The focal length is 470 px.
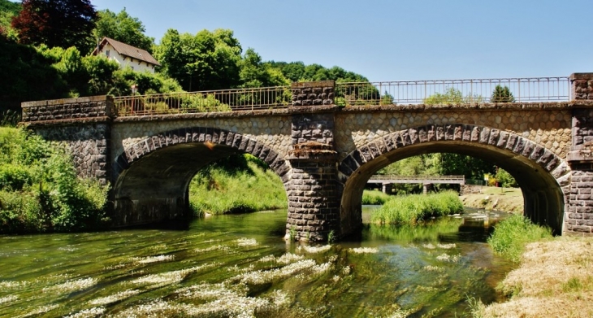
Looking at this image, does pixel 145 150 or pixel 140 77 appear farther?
pixel 140 77

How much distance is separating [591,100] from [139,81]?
32.6 metres

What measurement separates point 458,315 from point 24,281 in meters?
9.06

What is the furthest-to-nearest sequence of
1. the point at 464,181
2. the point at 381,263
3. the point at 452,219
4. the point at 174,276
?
1. the point at 464,181
2. the point at 452,219
3. the point at 381,263
4. the point at 174,276

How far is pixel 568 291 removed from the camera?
761 centimetres

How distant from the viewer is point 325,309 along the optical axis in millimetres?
8391

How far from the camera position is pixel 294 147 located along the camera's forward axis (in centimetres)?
1599

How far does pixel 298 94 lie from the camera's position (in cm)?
1616

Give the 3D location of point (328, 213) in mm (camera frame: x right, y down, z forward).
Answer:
(1077, 1827, 15641)

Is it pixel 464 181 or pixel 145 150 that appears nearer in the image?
pixel 145 150

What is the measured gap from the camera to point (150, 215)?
22.2 metres

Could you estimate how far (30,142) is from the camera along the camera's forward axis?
793 inches

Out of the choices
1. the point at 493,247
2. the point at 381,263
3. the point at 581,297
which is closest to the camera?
the point at 581,297

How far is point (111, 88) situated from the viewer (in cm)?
3488

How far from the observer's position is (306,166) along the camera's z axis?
1563 centimetres

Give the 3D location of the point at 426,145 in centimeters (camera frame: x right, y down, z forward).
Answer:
(463, -46, 1655)

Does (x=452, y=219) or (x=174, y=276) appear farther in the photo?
(x=452, y=219)

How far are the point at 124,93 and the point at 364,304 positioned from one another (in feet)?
104

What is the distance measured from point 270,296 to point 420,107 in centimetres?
882

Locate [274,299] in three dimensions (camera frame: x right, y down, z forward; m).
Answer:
(-0.41, 2.69, 8.91)

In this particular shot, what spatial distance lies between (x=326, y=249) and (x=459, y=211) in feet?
65.6

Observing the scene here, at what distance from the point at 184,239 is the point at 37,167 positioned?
7243 millimetres

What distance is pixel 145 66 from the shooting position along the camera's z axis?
60.9 m
